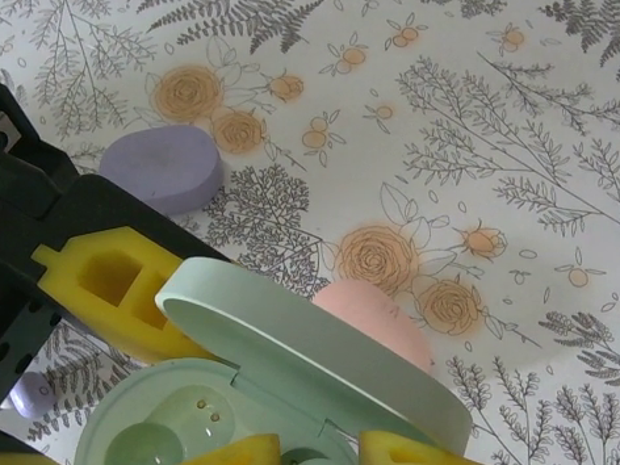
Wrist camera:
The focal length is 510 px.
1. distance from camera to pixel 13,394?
22.0 centimeters
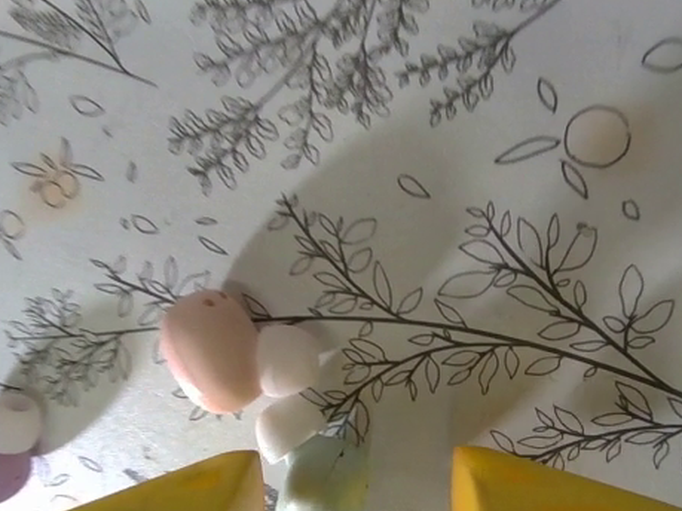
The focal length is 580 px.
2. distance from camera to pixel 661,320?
8.6 centimeters
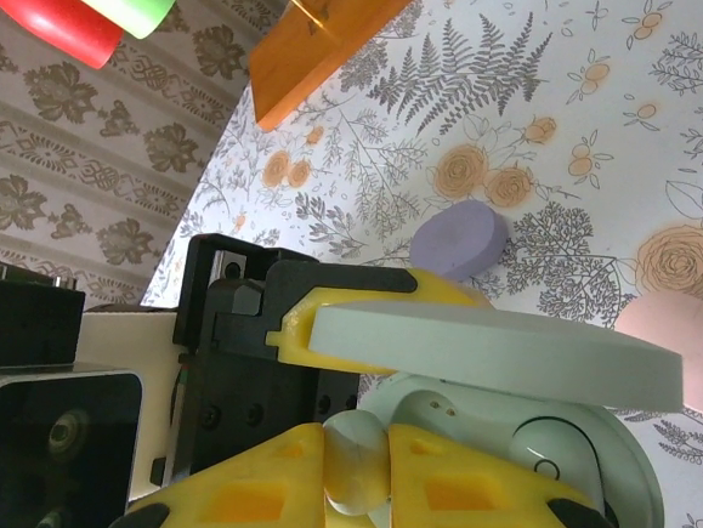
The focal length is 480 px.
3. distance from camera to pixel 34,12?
35.4 centimeters
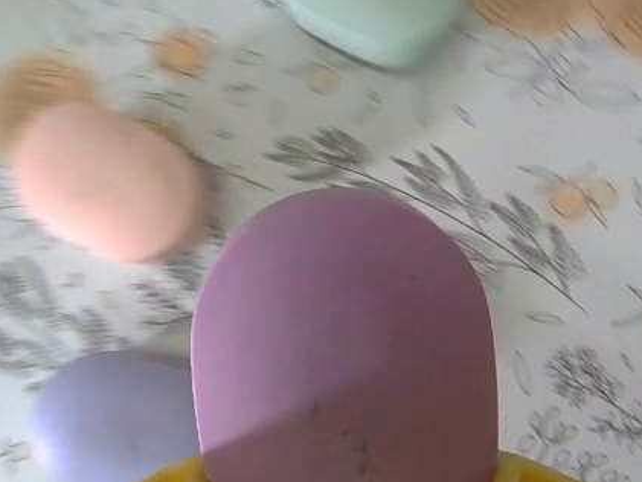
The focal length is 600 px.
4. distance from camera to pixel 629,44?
19.2 centimeters
